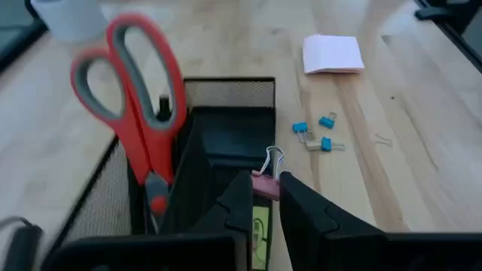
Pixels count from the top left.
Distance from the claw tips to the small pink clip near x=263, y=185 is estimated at 0.3 inches.
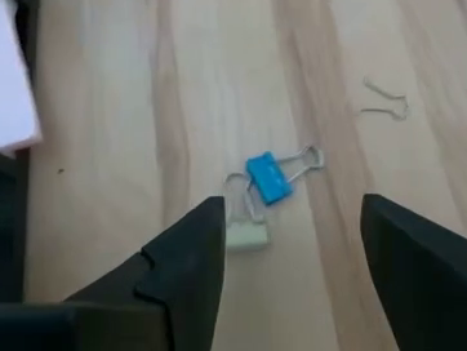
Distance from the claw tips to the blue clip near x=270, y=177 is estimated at 1.1 inches.
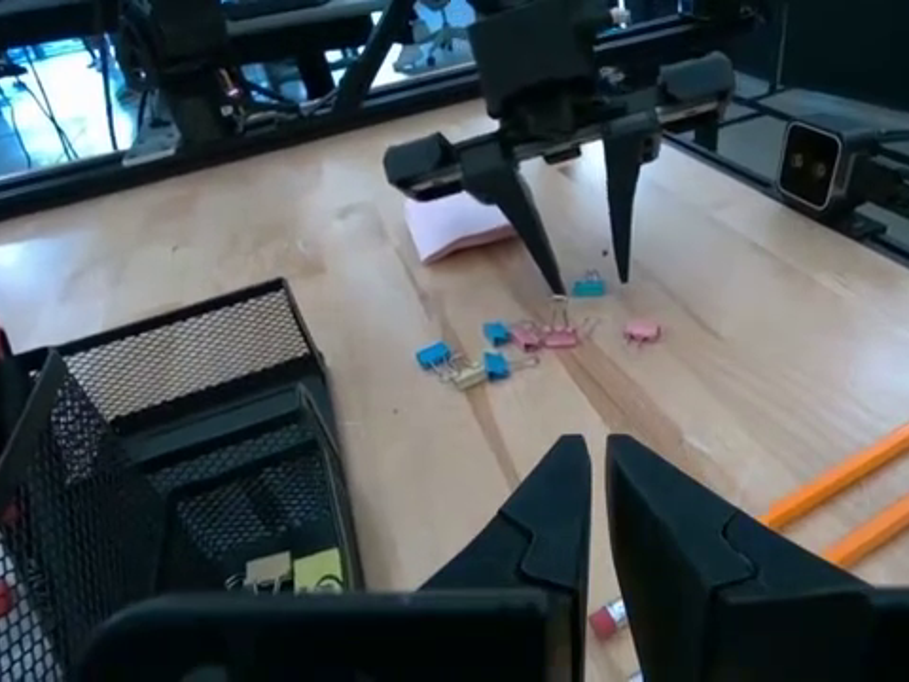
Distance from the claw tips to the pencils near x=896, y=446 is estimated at 6.7 inches.
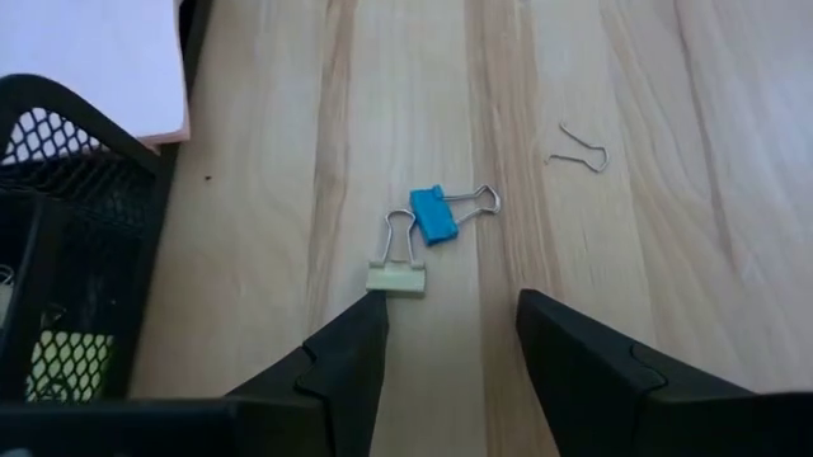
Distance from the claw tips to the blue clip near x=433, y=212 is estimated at 1.0 inches.
